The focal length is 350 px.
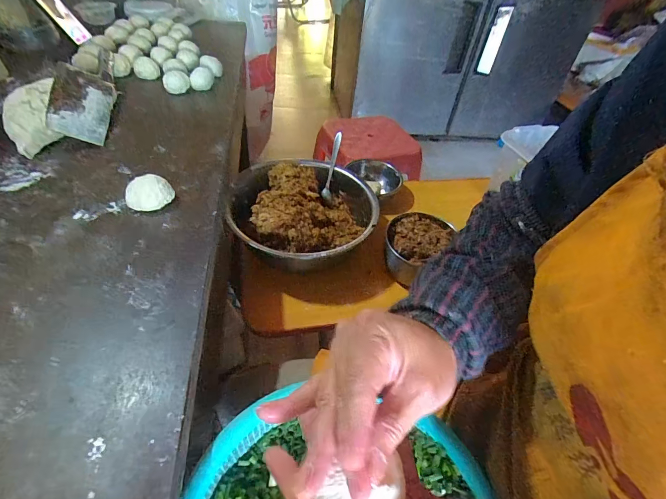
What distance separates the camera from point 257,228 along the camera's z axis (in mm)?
593

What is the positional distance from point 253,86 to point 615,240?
1530 millimetres

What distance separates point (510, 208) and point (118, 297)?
0.425m

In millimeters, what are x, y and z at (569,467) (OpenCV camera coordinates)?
(173, 160, 253)

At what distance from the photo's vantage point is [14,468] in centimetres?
26.3

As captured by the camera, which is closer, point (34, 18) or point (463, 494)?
point (463, 494)

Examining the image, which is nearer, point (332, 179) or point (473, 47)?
point (332, 179)

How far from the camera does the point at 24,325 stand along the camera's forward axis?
0.351 metres

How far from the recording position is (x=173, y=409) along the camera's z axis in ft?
0.974

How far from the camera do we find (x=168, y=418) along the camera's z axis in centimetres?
29.2

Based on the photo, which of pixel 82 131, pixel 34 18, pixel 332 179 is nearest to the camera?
pixel 82 131

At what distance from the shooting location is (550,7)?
1.822 metres

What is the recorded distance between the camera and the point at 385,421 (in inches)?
7.74

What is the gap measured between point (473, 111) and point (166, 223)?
2190 mm

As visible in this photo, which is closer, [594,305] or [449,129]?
[594,305]

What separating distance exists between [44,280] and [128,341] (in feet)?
0.482

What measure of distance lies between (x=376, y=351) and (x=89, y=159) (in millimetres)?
614

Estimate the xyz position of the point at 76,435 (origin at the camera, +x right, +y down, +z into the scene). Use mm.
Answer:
(-206, 150, 279)

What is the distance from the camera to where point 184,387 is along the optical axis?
0.311 meters

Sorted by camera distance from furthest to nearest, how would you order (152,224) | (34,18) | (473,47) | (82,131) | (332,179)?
1. (473,47)
2. (34,18)
3. (332,179)
4. (82,131)
5. (152,224)

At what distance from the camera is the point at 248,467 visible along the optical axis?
348 millimetres

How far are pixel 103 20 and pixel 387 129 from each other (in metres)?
1.107

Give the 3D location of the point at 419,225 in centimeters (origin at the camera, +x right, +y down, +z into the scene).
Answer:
(16.8, -4.6, 67.4)
